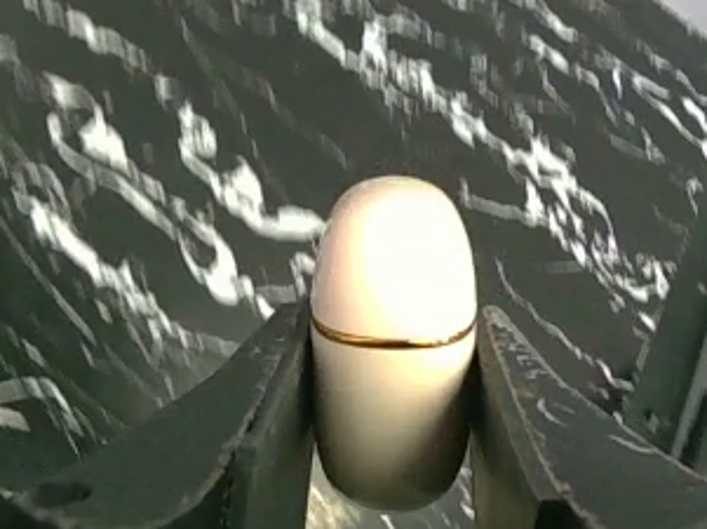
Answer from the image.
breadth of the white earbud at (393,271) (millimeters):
21
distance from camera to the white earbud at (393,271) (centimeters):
11.9
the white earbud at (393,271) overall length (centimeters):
4.6
